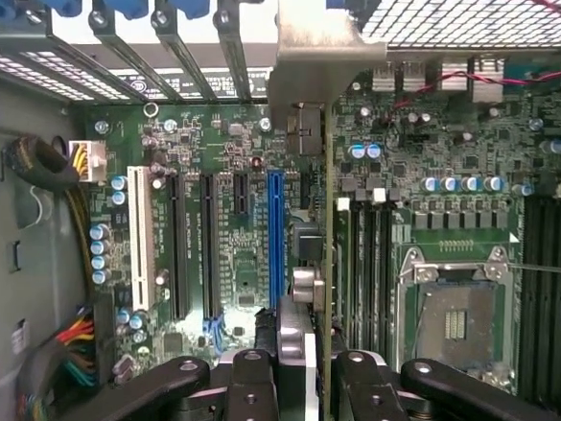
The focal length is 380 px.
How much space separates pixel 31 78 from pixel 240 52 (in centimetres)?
9.8

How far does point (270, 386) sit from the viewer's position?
0.292ft

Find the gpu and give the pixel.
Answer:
[315,57]

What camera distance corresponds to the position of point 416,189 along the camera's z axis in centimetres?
23.9

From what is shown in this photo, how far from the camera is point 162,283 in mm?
227

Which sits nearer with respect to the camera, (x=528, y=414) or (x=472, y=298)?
(x=528, y=414)

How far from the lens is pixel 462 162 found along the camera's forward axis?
23.9cm

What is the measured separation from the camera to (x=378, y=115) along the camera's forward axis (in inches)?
9.22

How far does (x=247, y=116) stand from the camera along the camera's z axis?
0.232m

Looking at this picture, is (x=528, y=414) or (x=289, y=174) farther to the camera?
(x=289, y=174)

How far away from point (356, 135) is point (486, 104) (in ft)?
0.268

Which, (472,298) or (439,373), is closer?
(439,373)

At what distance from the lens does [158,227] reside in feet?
0.768

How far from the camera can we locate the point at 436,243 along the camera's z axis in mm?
242

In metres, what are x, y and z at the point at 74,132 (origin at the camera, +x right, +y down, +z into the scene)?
(-0.126, -0.048, 0.228)

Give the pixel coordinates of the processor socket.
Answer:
[455,320]

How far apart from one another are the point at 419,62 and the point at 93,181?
0.199 meters

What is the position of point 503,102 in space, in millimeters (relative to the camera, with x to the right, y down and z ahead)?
(140, -68, 236)

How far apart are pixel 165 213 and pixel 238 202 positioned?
47 millimetres
